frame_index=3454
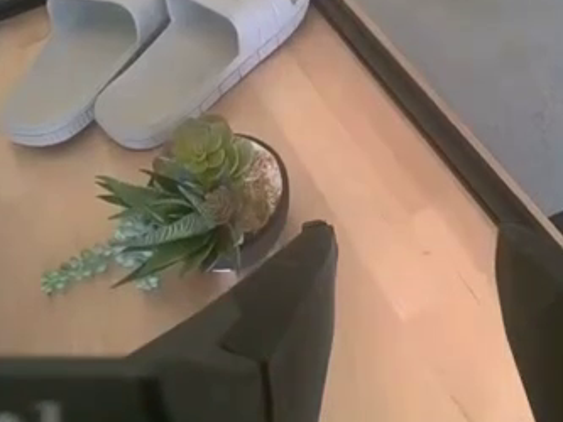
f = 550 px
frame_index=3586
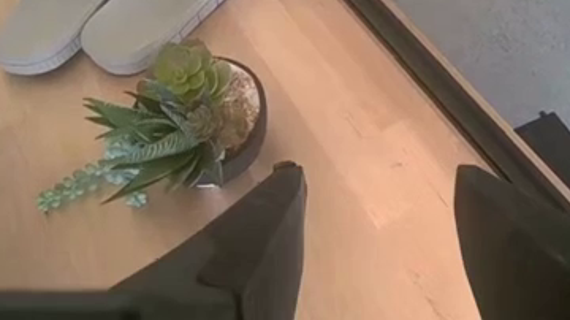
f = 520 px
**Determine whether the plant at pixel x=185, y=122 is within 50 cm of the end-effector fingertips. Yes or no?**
Yes

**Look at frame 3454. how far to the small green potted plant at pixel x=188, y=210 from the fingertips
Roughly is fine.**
26 cm

